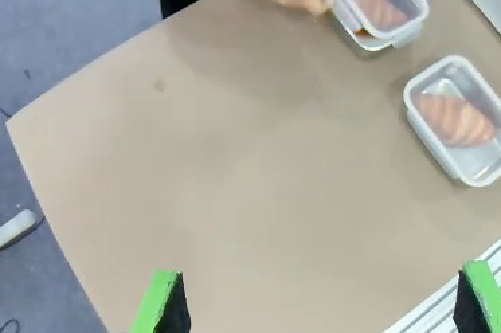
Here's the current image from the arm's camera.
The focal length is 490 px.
Operator: Would you need to add to the croissant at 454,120's x-coordinate to reach the centre's x?
Robot: no
Operator: Is the croissant's pixel x-coordinate less than half the image width?
Robot: no
Operator: If the container at 478,164 were laid flat and centered on top of the croissant, would it overhang the edges?
Robot: yes
